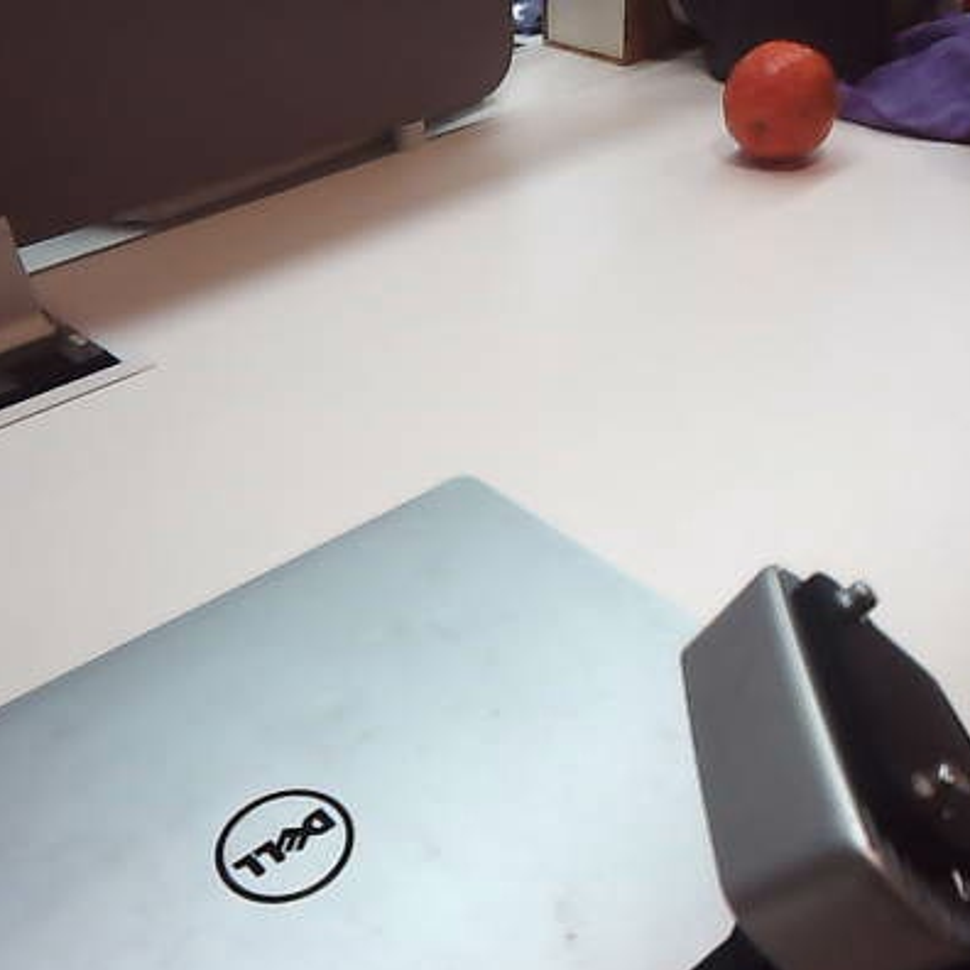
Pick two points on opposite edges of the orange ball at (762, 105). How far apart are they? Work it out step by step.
Real span ≈ 7.5 cm
Opposite edges: (723, 105), (836, 105)
Span in the image = 836 - 723 = 113 px
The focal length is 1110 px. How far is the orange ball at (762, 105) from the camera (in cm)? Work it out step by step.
Depth = focal length * real span / span in the image = 1110 * 7.5 / 113 = 73.7 cm
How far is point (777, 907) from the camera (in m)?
0.156
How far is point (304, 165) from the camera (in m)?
0.794
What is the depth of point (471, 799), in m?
0.337
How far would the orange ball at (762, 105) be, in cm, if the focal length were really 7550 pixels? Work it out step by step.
Depth = focal length * real span / span in the image = 7550 * 7.5 / 113 = 501.1 cm
